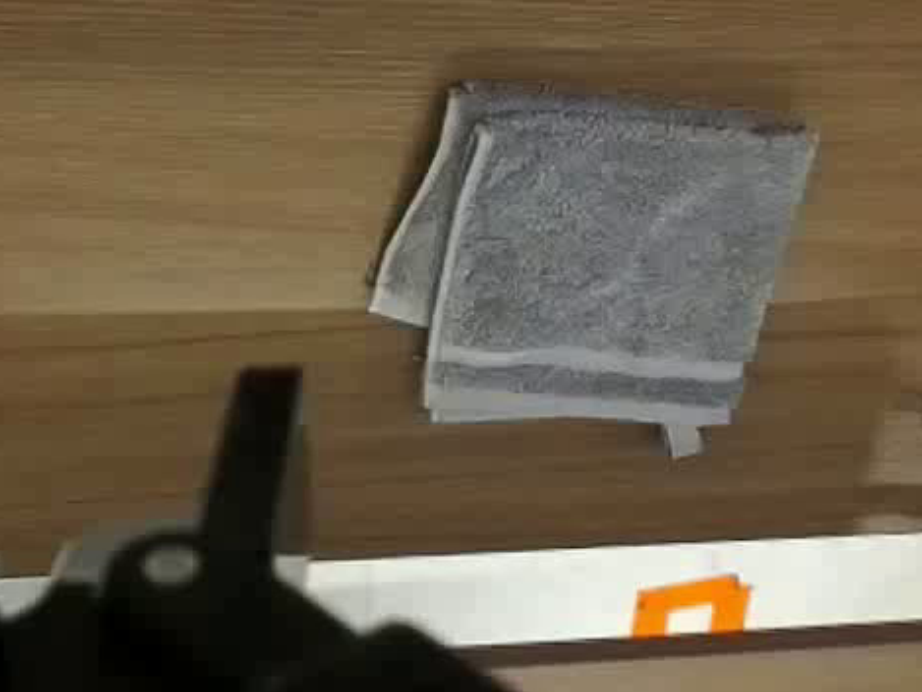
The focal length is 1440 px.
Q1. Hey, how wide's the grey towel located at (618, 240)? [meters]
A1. I'd estimate 0.201 m.

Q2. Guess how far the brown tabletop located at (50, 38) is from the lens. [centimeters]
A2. About 63.3 cm from the camera.

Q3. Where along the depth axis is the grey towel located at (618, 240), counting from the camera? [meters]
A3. I'd estimate 0.721 m.

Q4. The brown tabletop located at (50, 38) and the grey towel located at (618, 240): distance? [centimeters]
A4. Somewhere around 28.7 cm.

